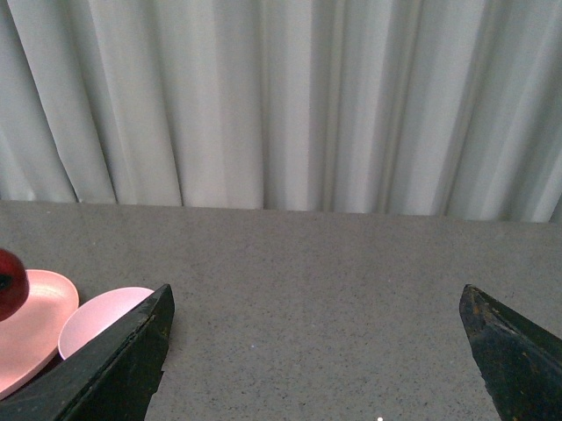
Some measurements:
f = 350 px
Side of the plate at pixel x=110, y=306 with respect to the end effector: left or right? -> left
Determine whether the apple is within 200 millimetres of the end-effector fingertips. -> no
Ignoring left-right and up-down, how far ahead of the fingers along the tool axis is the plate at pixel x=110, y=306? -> 255 millimetres
